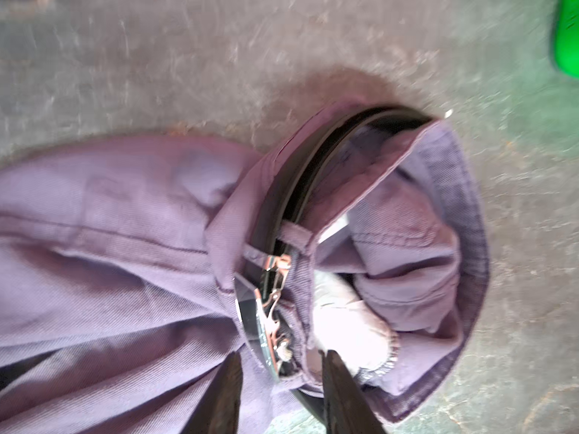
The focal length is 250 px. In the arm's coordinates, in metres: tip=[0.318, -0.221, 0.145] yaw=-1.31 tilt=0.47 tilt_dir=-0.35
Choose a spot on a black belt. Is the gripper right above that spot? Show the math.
Black belt: pixel (261, 283)
Where the gripper would land: (254, 299)
Offset right in the image ≈ 0.005 m
Offset up in the image ≈ 0.010 m
Image right, in the arm's axes = (cos(yaw), sin(yaw)) = (cos(-1.31), sin(-1.31)) = (0.258, -0.966)
Image up, in the arm's axes = (-sin(yaw), cos(yaw)) = (0.966, 0.258)
Move = offset right × image right + offset up × image up = 0.005 × (0.258, -0.966) + 0.010 × (0.966, 0.258) = (0.011, -0.002) m
New position = tip + move = (0.318, -0.221) + (0.011, -0.002) = (0.329, -0.223) m
Distance to move = √(0.011² + (-0.002)²) = 0.011 m
Lined up (within 0.02 m)? 0.011 < 0.02, so yes
